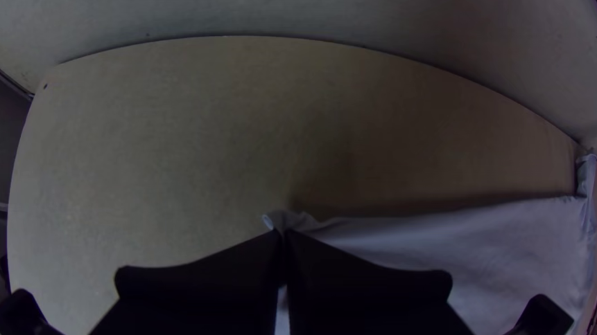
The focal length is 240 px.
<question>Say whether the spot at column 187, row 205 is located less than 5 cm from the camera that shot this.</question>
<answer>no</answer>
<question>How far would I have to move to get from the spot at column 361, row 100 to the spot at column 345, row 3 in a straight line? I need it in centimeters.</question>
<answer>7.6 cm</answer>
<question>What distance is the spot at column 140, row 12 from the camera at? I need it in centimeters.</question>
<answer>13.4 cm</answer>
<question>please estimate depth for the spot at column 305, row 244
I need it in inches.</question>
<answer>3.0 in</answer>
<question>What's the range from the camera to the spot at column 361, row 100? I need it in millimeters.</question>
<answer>151 mm</answer>
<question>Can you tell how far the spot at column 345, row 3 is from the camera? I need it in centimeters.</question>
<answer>14.2 cm</answer>
